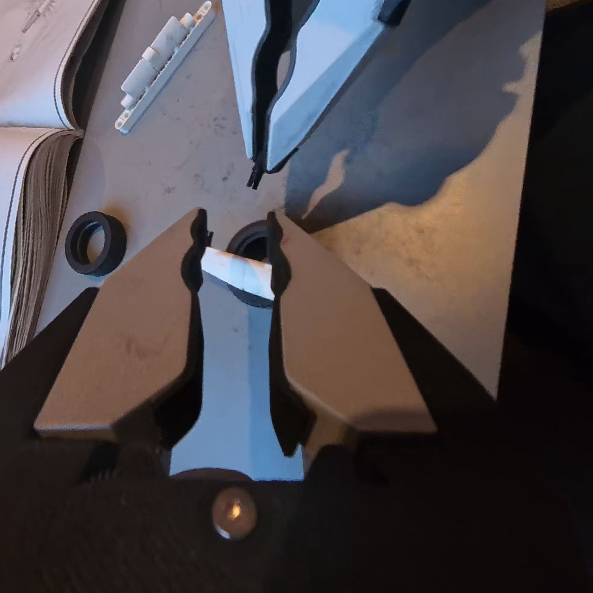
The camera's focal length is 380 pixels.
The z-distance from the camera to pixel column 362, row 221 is 190 millimetres.
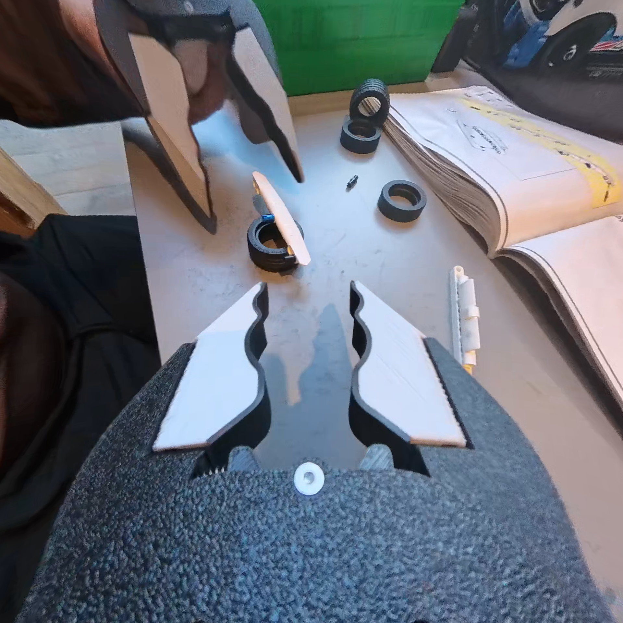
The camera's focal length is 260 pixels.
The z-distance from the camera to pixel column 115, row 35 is 148 millimetres.
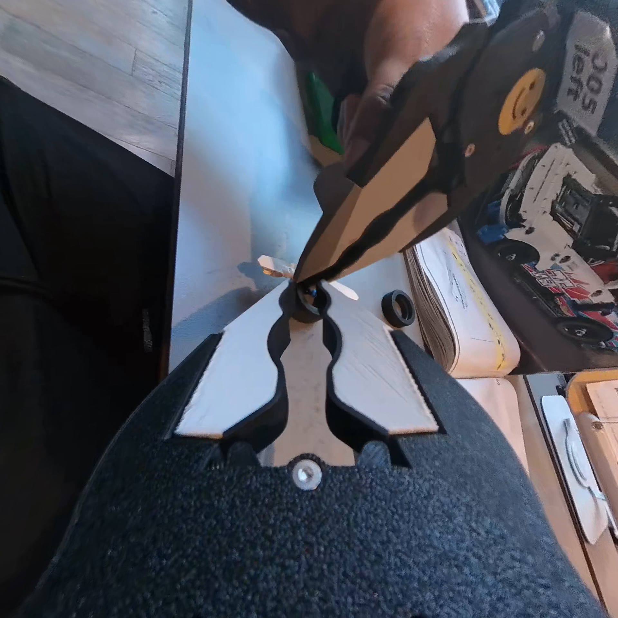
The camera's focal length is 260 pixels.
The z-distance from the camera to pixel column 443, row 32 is 135 millimetres.
